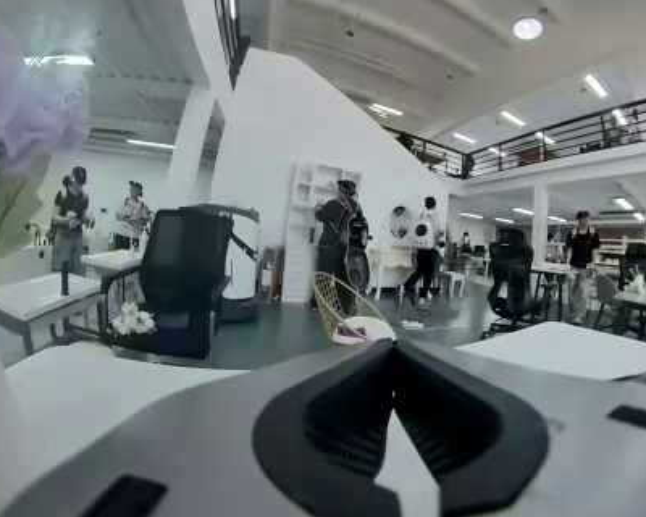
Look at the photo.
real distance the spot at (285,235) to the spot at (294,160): 1.2 m
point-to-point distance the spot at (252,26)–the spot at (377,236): 6.0 m
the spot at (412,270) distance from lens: 4.4 m
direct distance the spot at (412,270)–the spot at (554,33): 7.0 m
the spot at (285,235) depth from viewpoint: 3.8 m
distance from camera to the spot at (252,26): 4.5 m
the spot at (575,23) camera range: 2.0 m
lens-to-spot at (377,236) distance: 4.2 m
